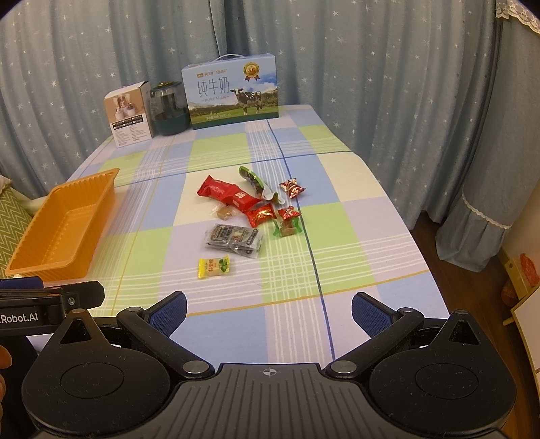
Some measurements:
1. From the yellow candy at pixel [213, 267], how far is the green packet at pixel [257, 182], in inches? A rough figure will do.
approx. 7 inches
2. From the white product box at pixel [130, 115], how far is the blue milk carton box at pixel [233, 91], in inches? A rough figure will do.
approx. 13 inches
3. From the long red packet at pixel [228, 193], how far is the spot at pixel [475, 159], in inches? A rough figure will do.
approx. 51 inches
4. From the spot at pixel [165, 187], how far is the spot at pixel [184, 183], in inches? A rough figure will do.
approx. 2 inches
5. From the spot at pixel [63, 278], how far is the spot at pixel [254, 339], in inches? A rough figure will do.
approx. 14 inches
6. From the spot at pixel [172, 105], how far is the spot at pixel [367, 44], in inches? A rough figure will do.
approx. 30 inches
